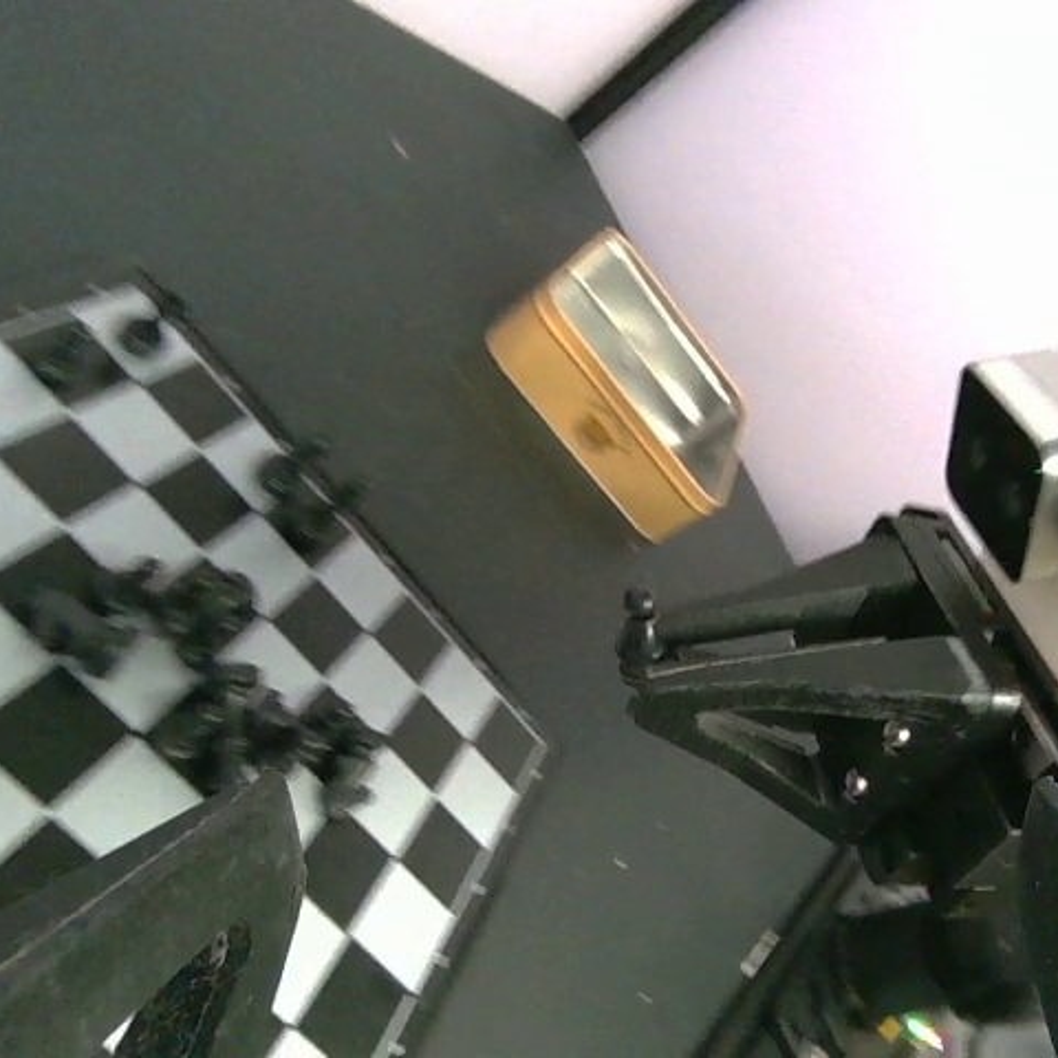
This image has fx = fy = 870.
Could you estimate how far the black chessman at [62, 622] is from the camera, in inches?
=> 10.0 inches.
Edge to edge, how wide is the black chessman at [62, 622], in inches?
=> 0.6 inches.
How long is the black chessman at [62, 622], measured along its longest visible side, in inches?
=> 1.2 inches.
Can you tell how far the board is from the camera, in inches?
=> 11.4 inches.
